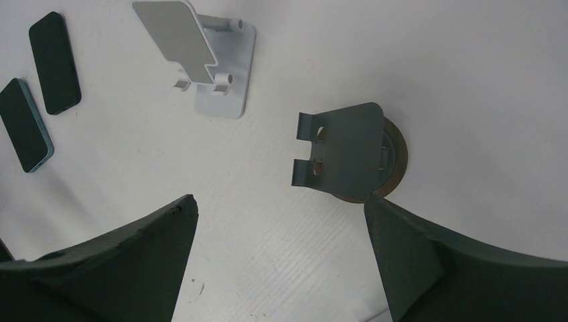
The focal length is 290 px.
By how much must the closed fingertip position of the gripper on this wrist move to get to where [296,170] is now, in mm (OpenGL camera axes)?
(12, 12, -115)

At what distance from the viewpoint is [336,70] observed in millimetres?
304

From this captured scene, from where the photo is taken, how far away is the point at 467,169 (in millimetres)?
265

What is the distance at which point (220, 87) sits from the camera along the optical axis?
0.979 feet

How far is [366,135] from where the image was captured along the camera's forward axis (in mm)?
194

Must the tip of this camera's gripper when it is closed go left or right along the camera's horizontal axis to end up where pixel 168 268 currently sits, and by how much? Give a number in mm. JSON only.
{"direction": "left", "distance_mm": 43}

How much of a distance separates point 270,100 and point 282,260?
0.181 metres

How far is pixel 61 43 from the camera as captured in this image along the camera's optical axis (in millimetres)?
432

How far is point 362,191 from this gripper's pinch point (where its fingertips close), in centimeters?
6.9

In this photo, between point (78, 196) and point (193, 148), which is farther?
point (78, 196)

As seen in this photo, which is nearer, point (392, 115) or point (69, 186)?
point (392, 115)

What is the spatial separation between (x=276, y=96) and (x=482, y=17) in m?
0.208

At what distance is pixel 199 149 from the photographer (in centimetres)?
35.9

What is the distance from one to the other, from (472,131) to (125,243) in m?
0.288

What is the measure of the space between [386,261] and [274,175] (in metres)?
0.217

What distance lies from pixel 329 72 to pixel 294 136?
7.7cm

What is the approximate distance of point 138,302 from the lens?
88 mm

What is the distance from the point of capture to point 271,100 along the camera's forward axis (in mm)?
328

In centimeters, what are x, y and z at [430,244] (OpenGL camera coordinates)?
(4.3, -2.4, -8.4)

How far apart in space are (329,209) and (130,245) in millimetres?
243

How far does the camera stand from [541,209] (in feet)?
0.809

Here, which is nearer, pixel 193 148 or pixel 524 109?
pixel 524 109

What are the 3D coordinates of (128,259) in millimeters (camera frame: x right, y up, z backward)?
(-45, -28, -82)

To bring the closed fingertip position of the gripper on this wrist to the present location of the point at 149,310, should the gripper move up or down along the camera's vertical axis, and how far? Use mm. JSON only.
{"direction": "down", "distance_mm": 31}

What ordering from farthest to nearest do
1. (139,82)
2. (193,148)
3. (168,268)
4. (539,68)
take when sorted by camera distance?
(139,82) > (193,148) > (539,68) > (168,268)

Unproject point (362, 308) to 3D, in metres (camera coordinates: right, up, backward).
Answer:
(0.080, -0.149, -0.296)

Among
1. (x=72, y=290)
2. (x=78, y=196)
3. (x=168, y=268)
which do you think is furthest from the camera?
(x=78, y=196)
